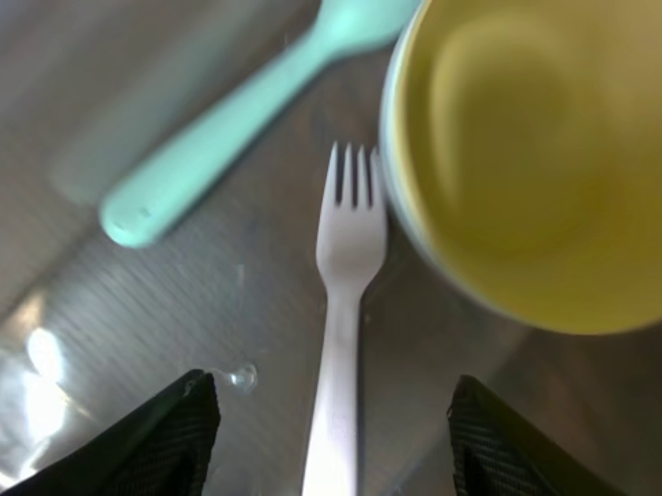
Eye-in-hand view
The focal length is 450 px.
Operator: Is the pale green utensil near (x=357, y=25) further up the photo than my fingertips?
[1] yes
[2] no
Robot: 1
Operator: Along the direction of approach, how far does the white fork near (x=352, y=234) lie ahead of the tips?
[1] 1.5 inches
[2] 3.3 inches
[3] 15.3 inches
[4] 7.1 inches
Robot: 2
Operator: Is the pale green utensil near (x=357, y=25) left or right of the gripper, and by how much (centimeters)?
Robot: right: 1.1 centimeters
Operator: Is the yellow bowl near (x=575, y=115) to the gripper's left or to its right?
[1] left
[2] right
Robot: 2
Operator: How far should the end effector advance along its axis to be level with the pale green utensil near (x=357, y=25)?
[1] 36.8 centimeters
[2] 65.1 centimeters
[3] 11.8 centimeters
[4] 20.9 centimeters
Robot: 3
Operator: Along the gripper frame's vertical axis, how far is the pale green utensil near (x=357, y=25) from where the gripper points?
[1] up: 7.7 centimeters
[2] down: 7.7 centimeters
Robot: 1
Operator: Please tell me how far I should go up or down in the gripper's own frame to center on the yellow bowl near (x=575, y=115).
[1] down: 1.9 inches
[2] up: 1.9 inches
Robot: 2
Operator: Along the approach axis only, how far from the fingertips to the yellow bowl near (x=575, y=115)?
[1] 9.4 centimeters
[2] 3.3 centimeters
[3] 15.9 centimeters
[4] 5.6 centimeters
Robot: 1
